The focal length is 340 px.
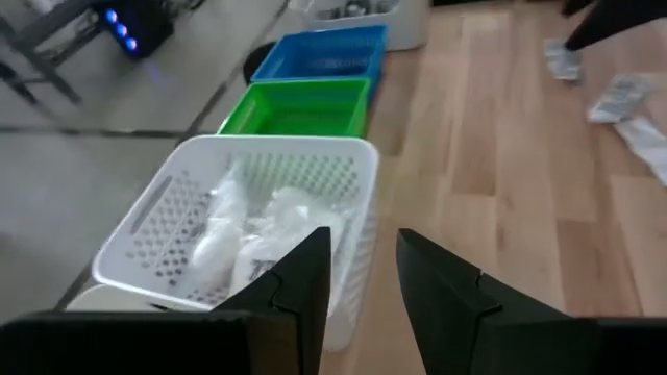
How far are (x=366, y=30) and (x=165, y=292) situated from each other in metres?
0.381

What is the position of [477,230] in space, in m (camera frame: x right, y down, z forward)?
(0.119, 0.034, 0.281)

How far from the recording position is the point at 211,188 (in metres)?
0.338

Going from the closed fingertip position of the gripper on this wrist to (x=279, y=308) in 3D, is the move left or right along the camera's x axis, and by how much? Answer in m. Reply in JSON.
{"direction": "left", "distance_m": 0.020}

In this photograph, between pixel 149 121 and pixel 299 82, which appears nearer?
pixel 299 82

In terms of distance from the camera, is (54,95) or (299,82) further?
(54,95)

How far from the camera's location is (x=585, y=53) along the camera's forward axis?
0.388 m

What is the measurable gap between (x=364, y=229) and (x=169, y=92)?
273.0 centimetres

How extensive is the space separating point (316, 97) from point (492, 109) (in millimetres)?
197

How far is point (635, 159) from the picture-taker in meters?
0.286

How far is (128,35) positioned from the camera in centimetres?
301.2

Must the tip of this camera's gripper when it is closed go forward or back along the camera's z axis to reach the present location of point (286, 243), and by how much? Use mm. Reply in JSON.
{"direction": "forward", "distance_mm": 143}

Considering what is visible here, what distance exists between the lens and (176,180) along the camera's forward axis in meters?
0.308

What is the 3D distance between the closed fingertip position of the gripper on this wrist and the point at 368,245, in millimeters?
155

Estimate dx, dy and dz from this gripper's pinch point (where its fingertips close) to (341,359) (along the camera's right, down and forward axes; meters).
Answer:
(-0.006, 0.104, 0.134)

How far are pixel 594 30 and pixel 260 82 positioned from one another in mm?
343

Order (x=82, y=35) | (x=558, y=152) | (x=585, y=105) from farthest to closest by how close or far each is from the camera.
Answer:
(x=82, y=35) > (x=585, y=105) > (x=558, y=152)

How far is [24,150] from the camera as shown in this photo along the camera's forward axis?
2.486m

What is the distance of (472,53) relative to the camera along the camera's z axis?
441 millimetres

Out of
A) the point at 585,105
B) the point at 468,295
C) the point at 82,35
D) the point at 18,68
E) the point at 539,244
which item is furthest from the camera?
the point at 82,35

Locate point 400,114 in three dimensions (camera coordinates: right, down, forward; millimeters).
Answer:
(77, -90, 399)

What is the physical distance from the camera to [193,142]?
312mm

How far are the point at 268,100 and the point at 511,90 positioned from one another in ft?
0.935

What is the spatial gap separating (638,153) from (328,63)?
1.215ft

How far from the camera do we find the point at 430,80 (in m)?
0.425

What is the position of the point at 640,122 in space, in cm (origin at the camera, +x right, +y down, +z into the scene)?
(28.0, -6.3, 30.7)

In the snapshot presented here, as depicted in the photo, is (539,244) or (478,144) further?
(478,144)
